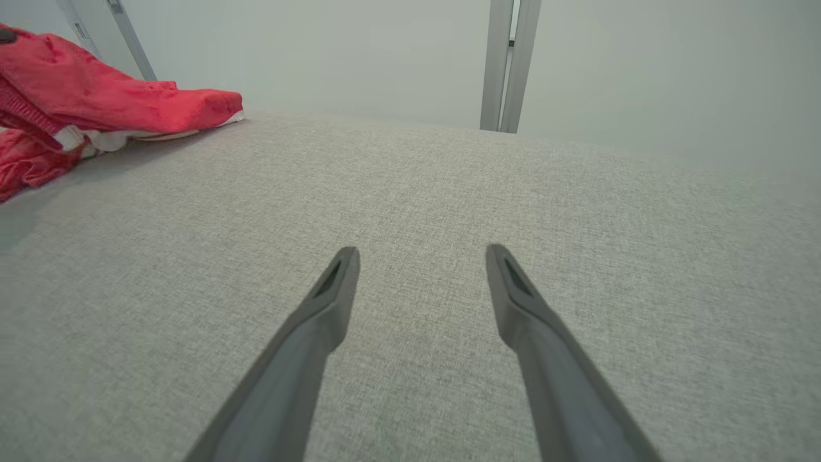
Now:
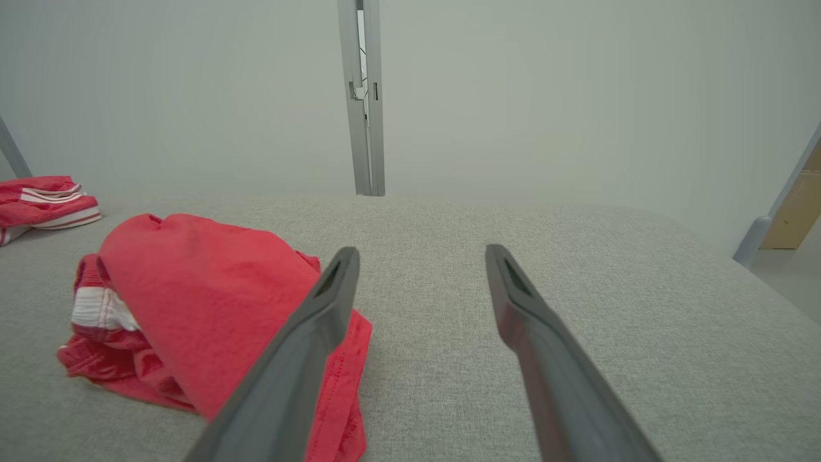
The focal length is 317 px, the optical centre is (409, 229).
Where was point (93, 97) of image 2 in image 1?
[207, 0]
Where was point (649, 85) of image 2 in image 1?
out of view
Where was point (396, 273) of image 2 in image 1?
[611, 283]
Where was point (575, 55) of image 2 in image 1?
out of view
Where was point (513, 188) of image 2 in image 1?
[711, 145]
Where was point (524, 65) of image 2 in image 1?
out of view
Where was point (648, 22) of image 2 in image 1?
out of view
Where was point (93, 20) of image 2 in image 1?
out of view
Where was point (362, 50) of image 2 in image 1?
out of view
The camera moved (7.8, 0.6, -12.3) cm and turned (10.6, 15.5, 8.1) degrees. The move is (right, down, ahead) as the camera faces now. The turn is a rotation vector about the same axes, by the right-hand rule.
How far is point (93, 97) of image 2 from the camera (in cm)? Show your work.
Match in image 1: (207, 0)
Lens distortion: too large to triangulate
Depth by eye ≈ 73.7 cm
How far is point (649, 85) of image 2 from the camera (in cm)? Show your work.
Match in image 1: out of view, so can't triangulate
Depth by eye ≈ 63.3 cm
